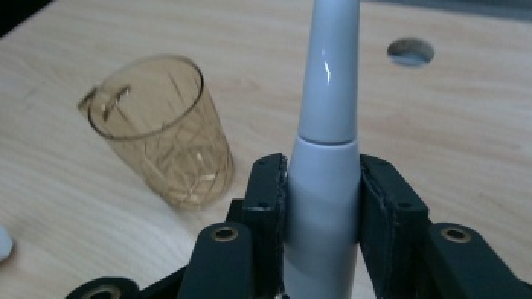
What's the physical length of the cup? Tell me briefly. Around 11.7 cm, longest side.
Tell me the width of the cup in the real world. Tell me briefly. About 7.3 cm.
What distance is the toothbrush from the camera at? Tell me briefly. Estimated at 8.7 cm.
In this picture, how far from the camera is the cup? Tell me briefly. The camera is 26.7 cm from the cup.
